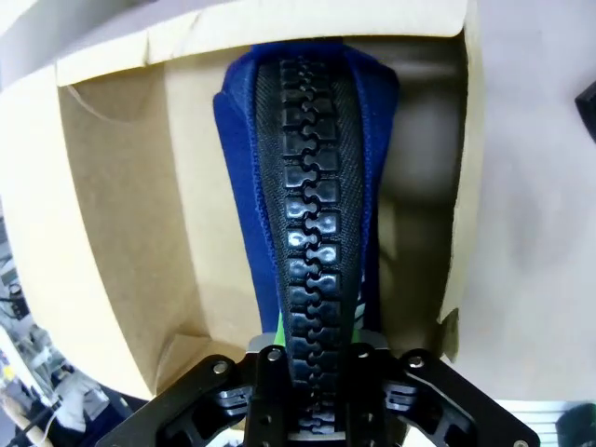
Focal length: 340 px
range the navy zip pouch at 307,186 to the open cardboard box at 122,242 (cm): 16.1
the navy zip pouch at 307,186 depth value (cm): 7.6
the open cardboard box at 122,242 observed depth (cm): 19.1
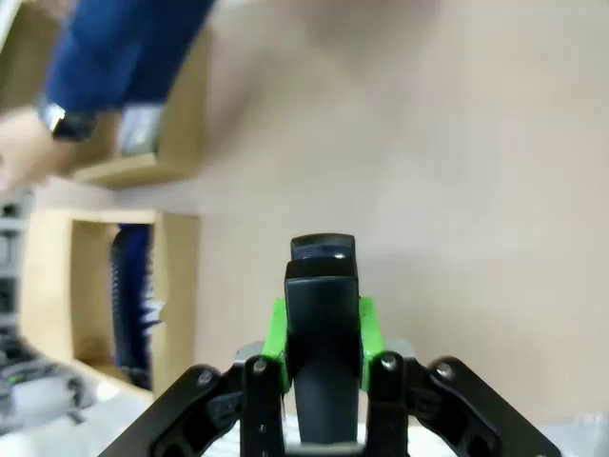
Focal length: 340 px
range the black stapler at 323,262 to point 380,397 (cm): 5.8
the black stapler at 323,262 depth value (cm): 13.4
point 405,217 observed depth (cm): 37.2
